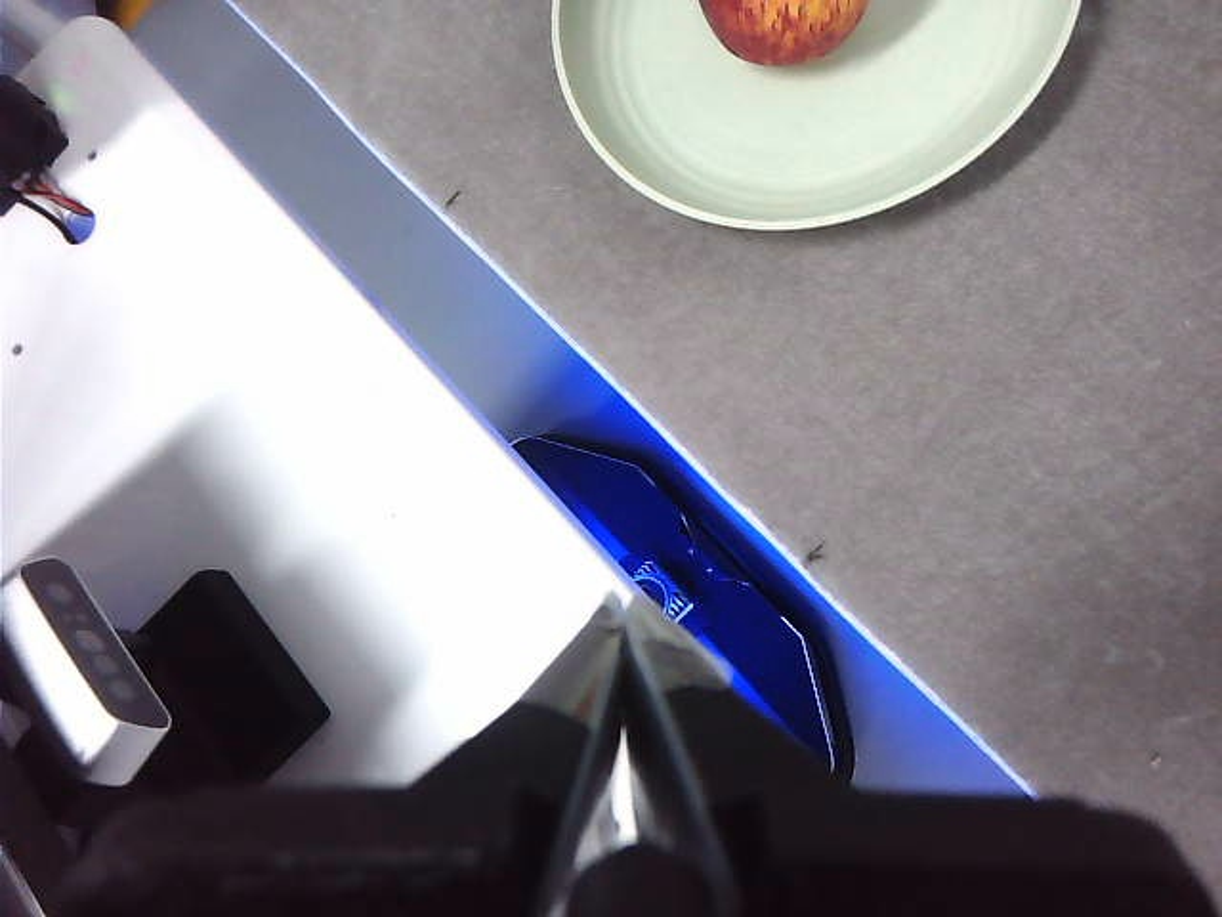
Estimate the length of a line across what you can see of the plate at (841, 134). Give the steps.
Physical size ≈ 16.7 cm
Opposite edges: (571, 116), (1020, 116)
Apparent size = 1020 − 571 = 449 px
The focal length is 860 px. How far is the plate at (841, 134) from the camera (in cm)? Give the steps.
Distance = focal length × physical size / apparent size = 860 × 16.7 / 449 = 32.0 cm
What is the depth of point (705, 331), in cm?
34.5
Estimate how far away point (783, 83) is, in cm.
34.7
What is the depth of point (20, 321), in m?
0.432
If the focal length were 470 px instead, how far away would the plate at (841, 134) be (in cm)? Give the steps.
Distance = focal length × physical size / apparent size = 470 × 16.7 / 449 = 17.5 cm
